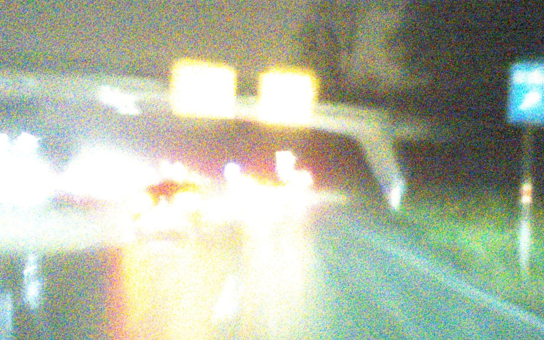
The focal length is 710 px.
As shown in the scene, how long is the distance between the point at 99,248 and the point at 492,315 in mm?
10131

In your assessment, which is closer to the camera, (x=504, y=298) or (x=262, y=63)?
(x=504, y=298)

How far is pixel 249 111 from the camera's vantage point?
45.1 metres

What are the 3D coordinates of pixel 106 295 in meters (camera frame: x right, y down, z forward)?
(-2.16, 1.57, 9.41)

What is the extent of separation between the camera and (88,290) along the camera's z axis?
9.78 meters

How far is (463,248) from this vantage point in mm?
15388

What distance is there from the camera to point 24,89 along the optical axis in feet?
141

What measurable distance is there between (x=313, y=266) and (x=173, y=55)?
51.5ft

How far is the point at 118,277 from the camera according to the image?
36.2 feet

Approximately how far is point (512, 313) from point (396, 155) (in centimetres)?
4449

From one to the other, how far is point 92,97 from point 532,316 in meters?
39.7

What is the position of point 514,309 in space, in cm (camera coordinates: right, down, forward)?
(294, 162, 841)

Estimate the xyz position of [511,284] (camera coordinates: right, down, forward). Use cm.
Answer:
(346, 158, 1001)

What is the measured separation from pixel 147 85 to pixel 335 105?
12.2m

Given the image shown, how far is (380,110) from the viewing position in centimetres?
4918

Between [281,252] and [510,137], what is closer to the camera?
[510,137]

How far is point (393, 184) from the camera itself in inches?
2067

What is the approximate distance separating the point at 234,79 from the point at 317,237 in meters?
11.3

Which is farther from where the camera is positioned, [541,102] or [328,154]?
[328,154]

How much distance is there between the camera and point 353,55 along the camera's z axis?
152ft

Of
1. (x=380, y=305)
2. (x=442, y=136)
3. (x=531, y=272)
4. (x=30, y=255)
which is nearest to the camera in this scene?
(x=380, y=305)

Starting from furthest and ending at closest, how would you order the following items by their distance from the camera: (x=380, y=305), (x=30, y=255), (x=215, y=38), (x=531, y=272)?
(x=215, y=38) → (x=30, y=255) → (x=531, y=272) → (x=380, y=305)

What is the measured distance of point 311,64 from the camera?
1829 inches
